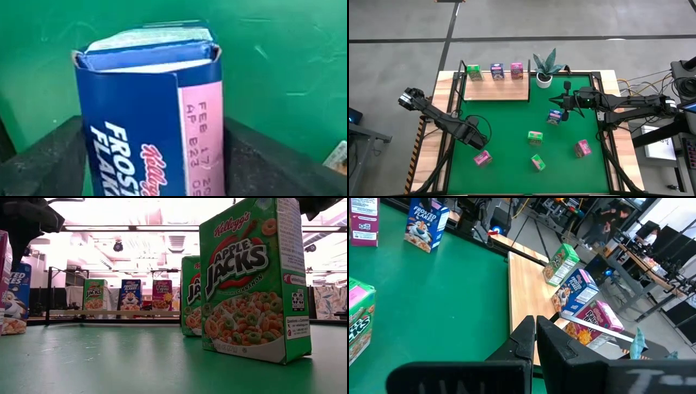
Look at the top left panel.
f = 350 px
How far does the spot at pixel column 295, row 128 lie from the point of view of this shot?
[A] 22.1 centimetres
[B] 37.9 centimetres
[A] 22.1 centimetres
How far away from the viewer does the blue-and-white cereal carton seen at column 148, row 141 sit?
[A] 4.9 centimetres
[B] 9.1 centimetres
[B] 9.1 centimetres
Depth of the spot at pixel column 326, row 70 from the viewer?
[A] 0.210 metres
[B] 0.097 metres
[A] 0.210 metres
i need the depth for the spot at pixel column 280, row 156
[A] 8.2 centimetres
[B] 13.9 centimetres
[A] 8.2 centimetres
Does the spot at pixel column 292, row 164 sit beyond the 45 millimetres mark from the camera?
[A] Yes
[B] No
[A] Yes
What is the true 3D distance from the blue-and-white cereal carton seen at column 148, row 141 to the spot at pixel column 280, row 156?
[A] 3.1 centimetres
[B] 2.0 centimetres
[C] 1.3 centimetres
[A] 3.1 centimetres
